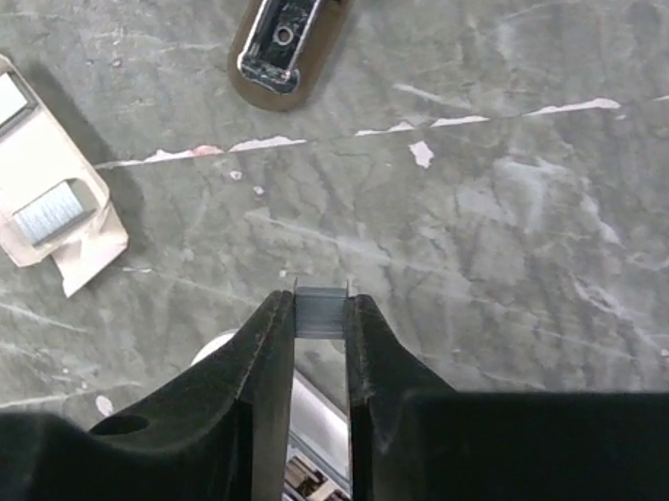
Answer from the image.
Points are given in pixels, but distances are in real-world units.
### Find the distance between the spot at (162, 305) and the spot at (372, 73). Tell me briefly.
Around 105 millimetres.

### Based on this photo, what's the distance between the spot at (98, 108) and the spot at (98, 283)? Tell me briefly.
Approximately 59 millimetres.

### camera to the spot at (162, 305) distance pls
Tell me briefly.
219 millimetres, roughly.

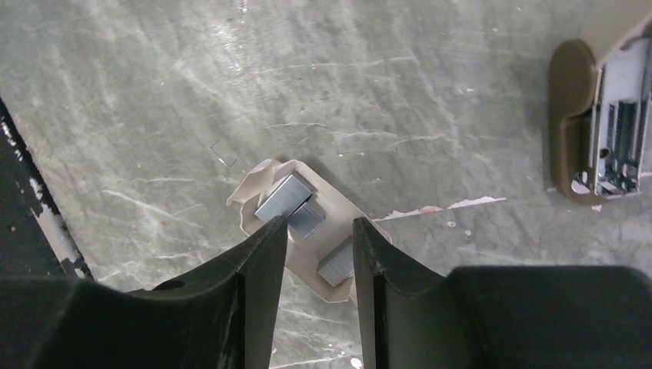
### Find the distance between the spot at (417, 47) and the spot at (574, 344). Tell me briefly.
Around 122 millimetres.

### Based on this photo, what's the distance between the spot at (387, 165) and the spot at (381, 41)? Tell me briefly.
Approximately 51 millimetres.

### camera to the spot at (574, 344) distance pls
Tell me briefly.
29 millimetres, roughly.

